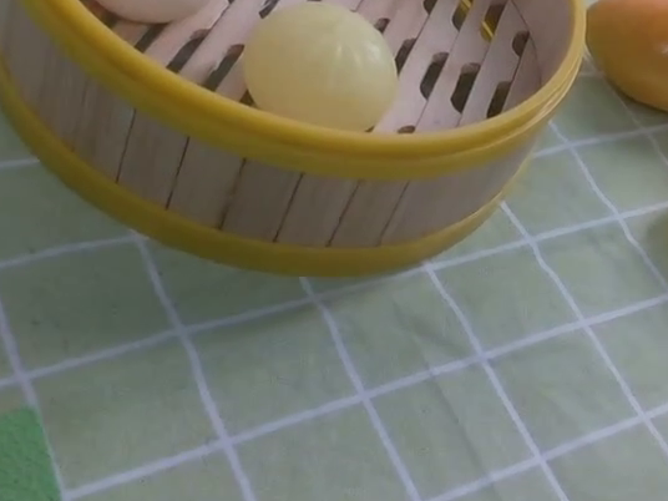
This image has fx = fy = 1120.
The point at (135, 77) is 6.2cm above the table.
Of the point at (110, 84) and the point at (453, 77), the point at (453, 77) is lower.
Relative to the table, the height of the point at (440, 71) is 2.8cm.
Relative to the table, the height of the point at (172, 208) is 1.6cm.
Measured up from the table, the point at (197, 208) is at 2.1cm.
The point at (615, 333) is 0.0cm above the table.
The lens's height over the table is 30.0cm.
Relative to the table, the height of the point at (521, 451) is 0.0cm.
